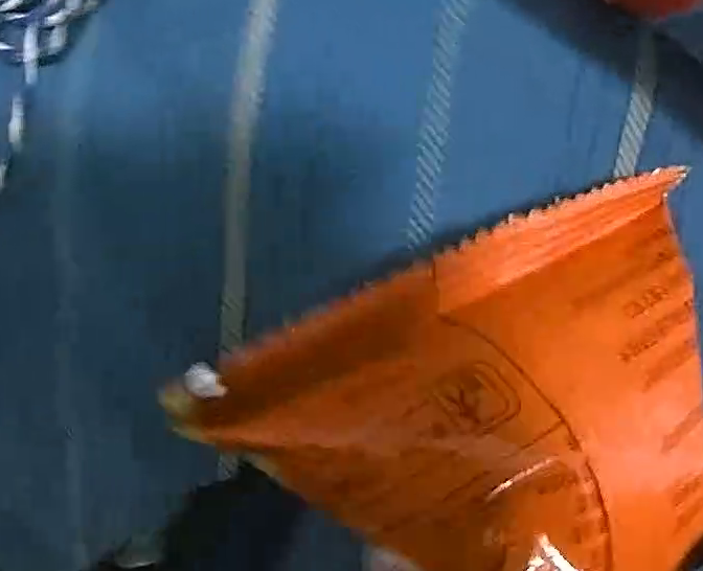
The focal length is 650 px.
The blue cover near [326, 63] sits 9.1cm from the camera.
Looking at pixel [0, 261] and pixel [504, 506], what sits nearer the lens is pixel [504, 506].
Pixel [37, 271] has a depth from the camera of 10.2cm.
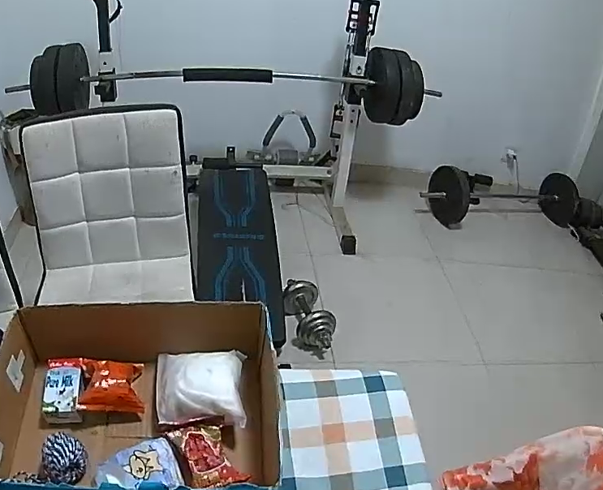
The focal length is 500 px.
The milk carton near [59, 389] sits 56.4cm from the camera.
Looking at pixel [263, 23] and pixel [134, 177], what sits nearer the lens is pixel [134, 177].
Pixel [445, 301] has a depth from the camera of 201.2cm.
